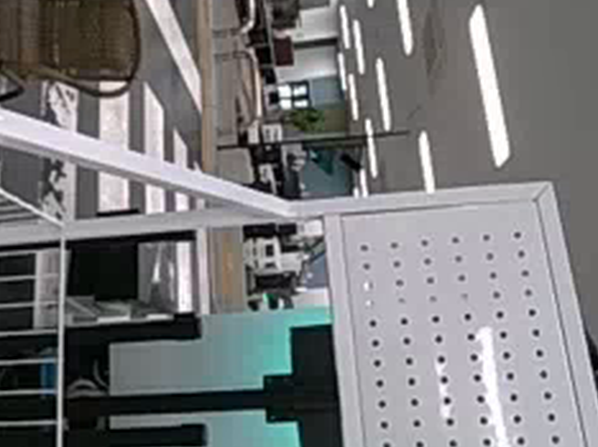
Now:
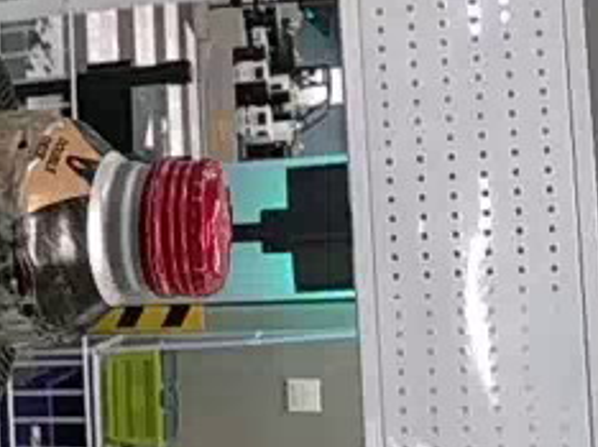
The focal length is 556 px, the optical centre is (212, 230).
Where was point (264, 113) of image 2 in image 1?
[272, 245]
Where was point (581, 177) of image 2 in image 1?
[587, 425]
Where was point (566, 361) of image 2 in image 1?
out of view
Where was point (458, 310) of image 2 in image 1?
out of view
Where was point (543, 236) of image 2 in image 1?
out of view
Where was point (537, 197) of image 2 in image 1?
[543, 446]
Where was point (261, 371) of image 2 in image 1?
out of view
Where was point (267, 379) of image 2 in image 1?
out of view
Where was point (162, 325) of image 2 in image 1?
out of view
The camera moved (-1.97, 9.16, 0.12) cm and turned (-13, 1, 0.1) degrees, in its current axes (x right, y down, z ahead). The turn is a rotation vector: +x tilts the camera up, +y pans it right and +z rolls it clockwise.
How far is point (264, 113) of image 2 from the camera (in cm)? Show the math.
In image 1: (272, 245)
Lens distortion: small
Corrected for the turn = (272, 245) rotated by (13, -1, -0.1) degrees = (263, 117)
Parallax in y = 117 - 113 = 4 px, too small to triangulate
Depth ≈ 852.2 cm
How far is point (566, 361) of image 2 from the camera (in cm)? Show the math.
In image 1: out of view, so can't triangulate
Depth ≈ 44.1 cm
